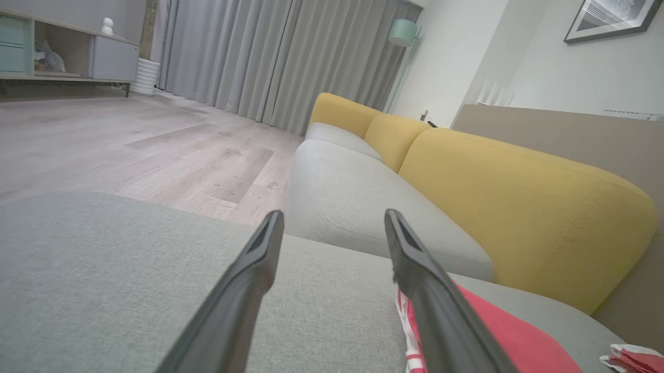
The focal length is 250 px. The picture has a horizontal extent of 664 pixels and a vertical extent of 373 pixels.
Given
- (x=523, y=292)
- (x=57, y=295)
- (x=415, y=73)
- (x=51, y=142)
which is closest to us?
(x=57, y=295)

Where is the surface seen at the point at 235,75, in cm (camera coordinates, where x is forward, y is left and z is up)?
(328.1, 125.8, 159.6)

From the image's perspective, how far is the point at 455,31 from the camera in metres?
2.165

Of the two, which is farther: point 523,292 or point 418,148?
point 418,148

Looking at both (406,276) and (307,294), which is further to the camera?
(307,294)

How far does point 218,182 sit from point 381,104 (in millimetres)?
2883

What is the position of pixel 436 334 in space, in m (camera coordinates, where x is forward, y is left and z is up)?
(0.062, -0.026, -0.034)

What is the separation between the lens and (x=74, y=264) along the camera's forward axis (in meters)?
0.223

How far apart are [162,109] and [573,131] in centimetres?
295.9

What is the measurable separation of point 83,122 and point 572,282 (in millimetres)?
2359

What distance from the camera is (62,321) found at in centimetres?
17.5

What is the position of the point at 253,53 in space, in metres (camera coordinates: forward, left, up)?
(3.210, 1.001, 1.859)

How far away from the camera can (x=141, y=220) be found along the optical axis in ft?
1.045

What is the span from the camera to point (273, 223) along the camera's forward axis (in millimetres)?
96

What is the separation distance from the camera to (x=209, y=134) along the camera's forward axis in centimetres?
209.6

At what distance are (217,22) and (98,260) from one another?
378.6 cm

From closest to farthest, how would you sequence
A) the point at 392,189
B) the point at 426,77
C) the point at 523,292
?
the point at 523,292, the point at 392,189, the point at 426,77

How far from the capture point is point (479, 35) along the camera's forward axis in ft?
5.829

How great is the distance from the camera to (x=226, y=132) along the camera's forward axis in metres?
2.366

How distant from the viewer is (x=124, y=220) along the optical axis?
30.8 cm

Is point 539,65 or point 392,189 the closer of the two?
point 392,189

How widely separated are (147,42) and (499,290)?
3460 millimetres

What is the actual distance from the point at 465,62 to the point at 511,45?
303 millimetres
